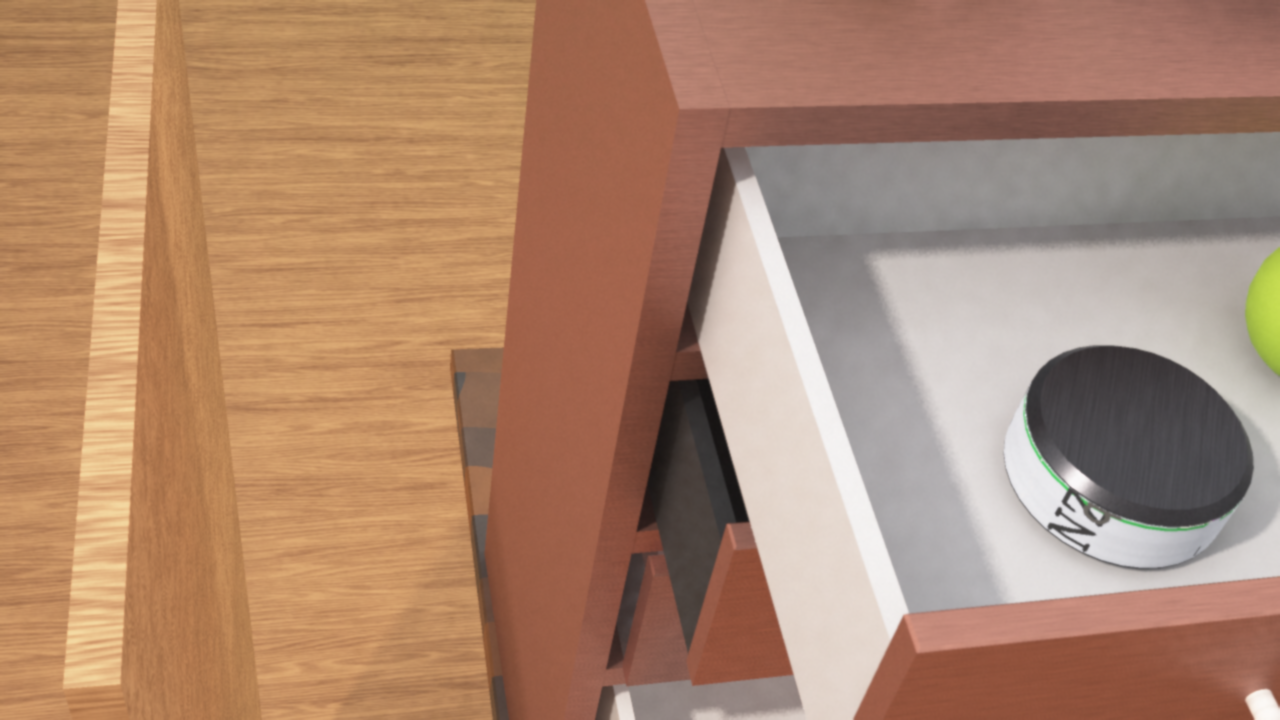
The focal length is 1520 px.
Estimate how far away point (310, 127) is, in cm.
279.2
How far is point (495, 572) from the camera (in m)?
1.075
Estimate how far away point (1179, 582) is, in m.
0.552
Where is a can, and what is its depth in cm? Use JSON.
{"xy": [1127, 456], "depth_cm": 54.3}
